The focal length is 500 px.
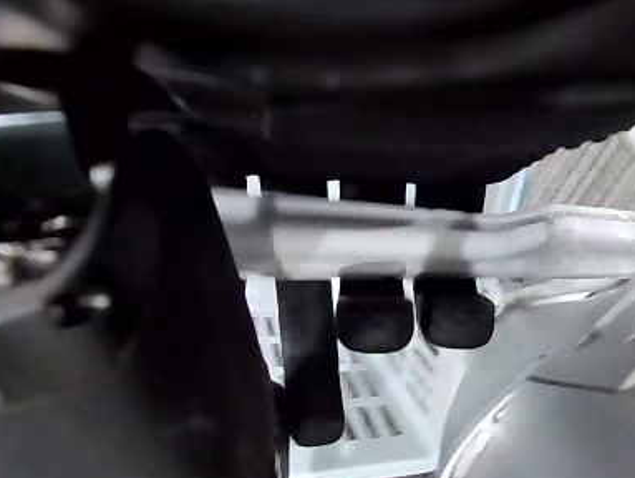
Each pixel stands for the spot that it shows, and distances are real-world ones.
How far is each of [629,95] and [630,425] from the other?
7.6 centimetres

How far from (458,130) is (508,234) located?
0.038 metres

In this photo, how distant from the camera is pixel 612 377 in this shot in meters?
0.113

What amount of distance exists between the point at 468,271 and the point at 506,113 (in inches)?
1.84

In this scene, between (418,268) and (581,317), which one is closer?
(418,268)

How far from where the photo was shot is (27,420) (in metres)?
0.048

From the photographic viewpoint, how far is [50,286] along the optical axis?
0.042 m

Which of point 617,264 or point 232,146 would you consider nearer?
point 232,146

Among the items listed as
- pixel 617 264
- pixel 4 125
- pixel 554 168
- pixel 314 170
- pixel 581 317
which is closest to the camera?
pixel 4 125

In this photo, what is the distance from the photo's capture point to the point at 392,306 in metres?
0.104

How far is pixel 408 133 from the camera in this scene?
6.0 cm

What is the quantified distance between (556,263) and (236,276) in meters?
0.067

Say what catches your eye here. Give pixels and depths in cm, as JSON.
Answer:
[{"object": "white handle", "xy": [514, 231], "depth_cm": 9.0}]

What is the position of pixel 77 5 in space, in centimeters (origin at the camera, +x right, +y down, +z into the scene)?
(-1.9, -1.9, 4.5)

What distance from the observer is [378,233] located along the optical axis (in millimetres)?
86

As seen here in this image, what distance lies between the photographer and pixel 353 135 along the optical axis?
0.061 m

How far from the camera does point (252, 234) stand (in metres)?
0.086

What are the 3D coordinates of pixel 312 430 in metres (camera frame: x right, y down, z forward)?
(-0.001, 0.039, 0.102)
